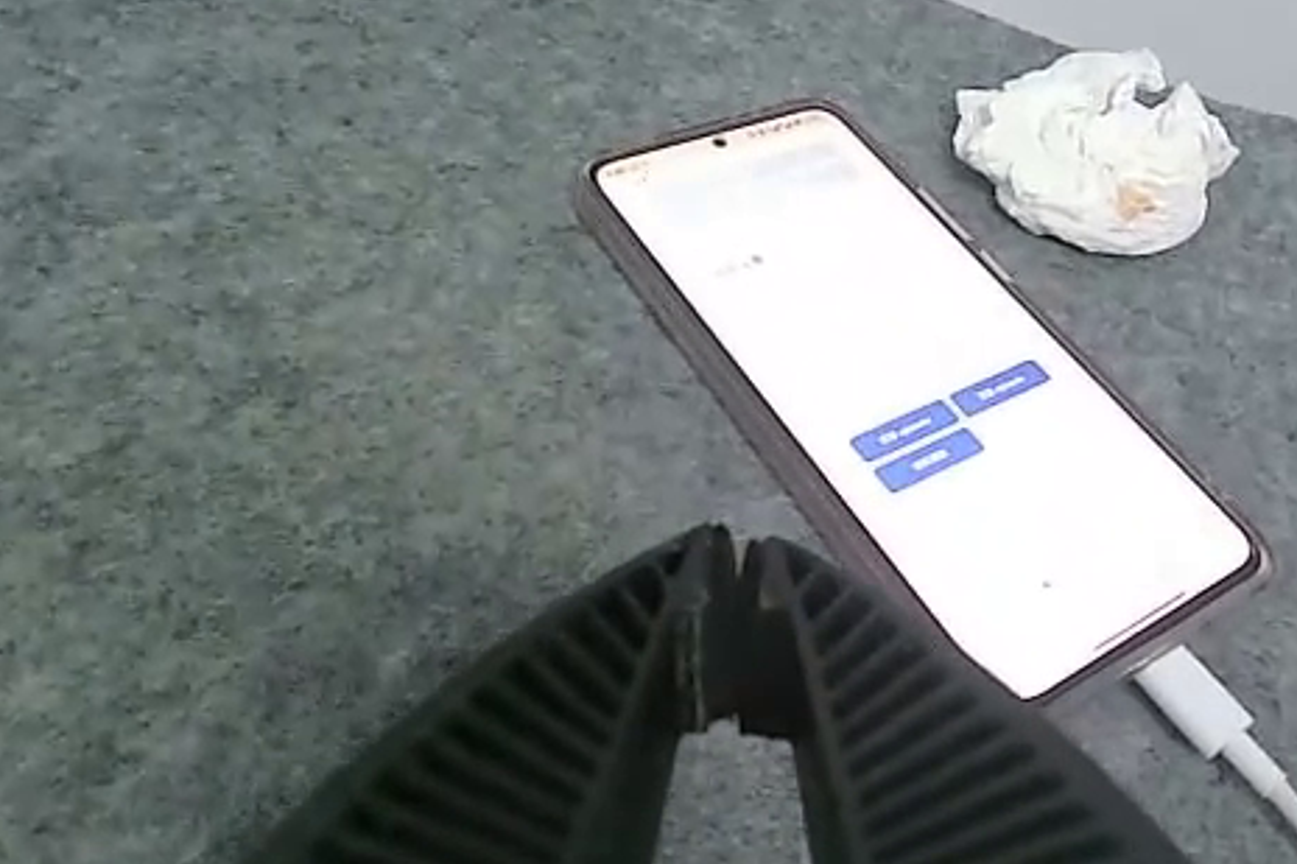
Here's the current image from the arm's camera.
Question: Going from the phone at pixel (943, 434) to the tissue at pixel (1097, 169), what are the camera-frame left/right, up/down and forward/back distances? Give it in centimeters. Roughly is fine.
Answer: right by 4 centimeters, up by 6 centimeters and forward by 6 centimeters

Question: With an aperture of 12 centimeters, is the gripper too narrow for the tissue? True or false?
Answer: false

